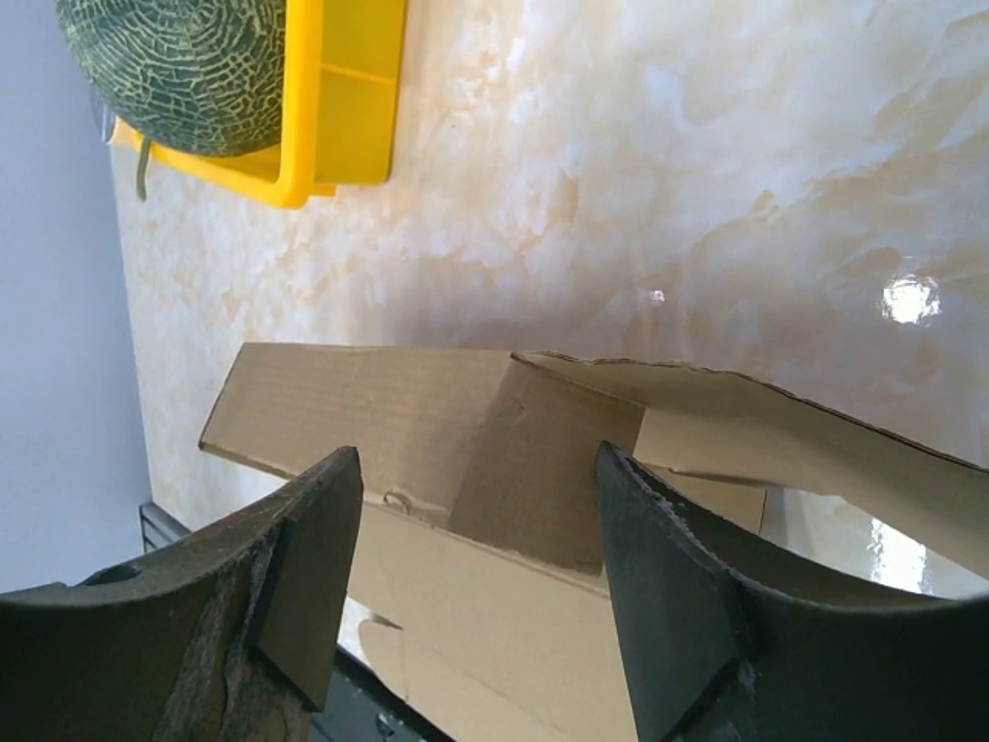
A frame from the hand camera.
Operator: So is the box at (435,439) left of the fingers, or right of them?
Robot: Measured against the claw, the box at (435,439) lies left.
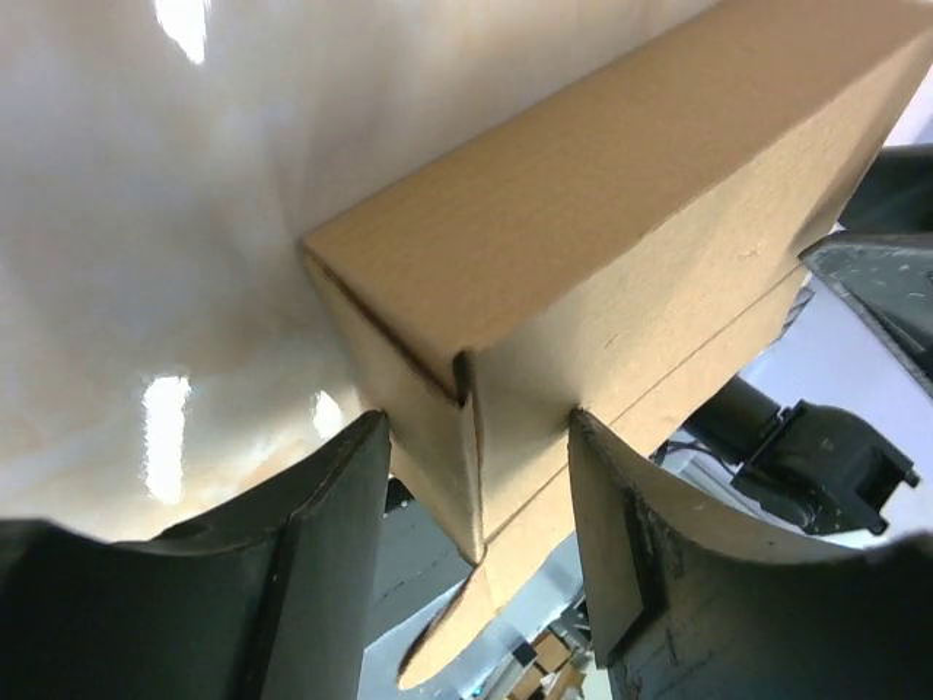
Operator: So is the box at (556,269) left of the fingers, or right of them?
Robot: Measured against the claw, the box at (556,269) lies right.
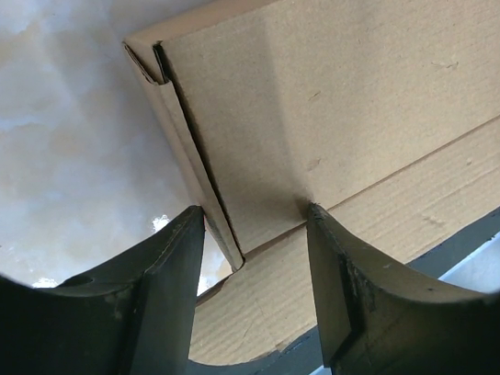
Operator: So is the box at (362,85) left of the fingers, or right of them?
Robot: Measured against the claw, the box at (362,85) lies right.
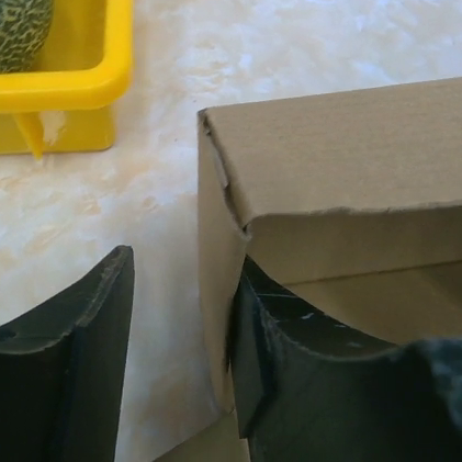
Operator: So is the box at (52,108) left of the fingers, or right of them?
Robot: Measured against the claw, the box at (52,108) lies left.
